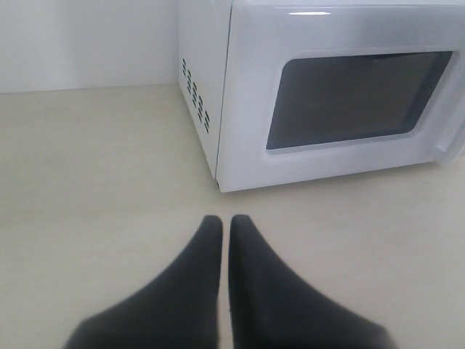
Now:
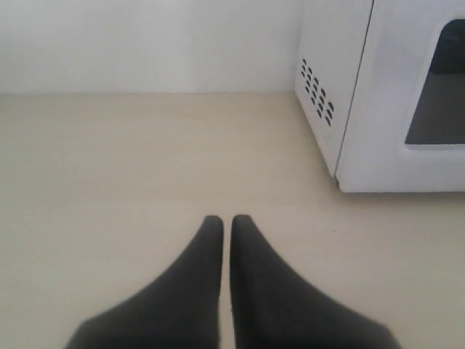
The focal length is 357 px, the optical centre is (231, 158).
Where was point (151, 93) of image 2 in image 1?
[27, 93]
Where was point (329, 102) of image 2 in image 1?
[205, 111]
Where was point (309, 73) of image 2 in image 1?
[189, 76]
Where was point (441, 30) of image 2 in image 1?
[283, 67]
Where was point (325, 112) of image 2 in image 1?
[203, 119]
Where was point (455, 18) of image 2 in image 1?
[293, 58]
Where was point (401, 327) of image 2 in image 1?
hidden
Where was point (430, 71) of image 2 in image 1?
[279, 95]
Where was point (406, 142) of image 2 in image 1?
[266, 148]
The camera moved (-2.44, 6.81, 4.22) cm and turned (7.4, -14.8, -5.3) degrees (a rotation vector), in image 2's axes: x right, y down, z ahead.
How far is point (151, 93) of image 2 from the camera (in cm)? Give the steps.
Match in image 1: (27, 93)
Lens distortion: small
With the camera's turn undone = (27, 93) rotated by (-7.4, 14.8, 5.3) degrees = (142, 132)
Disparity in y = 132 - 93 = 39 px
Pixels from centre = 132 - 158 = -26 px
Depth = (focal length * move down - pixels from centre * move ahead) / disparity = (357 * 6.81 - (-26) * 4.22) / 39 = (2431.17 - (-109.72)) / 39 = 2540.89 / 39 = 65.2 cm
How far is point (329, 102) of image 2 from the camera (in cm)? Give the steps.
Match in image 1: (205, 111)
Lens distortion: small
With the camera's turn undone = (205, 111) rotated by (-7.4, 14.8, 5.3) degrees = (300, 159)
Disparity in y = 159 - 102 = 57 px
Pixels from centre = 159 - 158 = 1 px
Depth = (focal length * move down - pixels from centre * move ahead) / disparity = (357 * 6.81 - 1 * 4.22) / 57 = (2431.17 - 4.22) / 57 = 2426.95 / 57 = 42.6 cm
